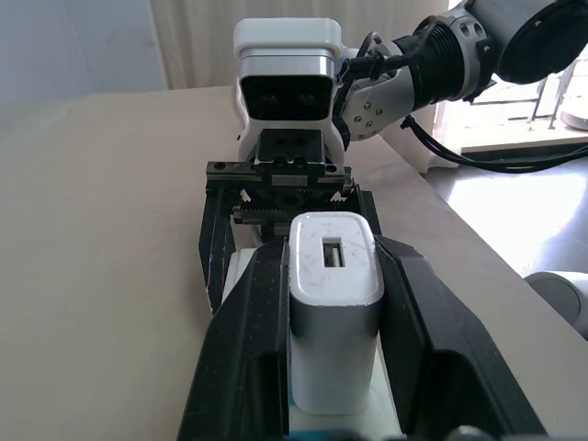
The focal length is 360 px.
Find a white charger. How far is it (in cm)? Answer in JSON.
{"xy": [334, 322], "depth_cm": 8.0}
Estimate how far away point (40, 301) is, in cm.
19.9
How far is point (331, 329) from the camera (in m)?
0.081
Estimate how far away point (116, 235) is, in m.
0.252
